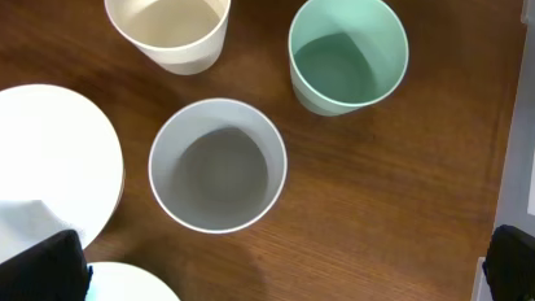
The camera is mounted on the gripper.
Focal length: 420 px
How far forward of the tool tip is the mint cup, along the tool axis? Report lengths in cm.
24.8 centimetres.

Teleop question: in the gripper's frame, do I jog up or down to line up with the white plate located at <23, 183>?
Down.

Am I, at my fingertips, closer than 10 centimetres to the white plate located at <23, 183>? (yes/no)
No.

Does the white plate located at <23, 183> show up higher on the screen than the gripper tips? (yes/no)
Yes.

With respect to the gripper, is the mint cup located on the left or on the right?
Right.

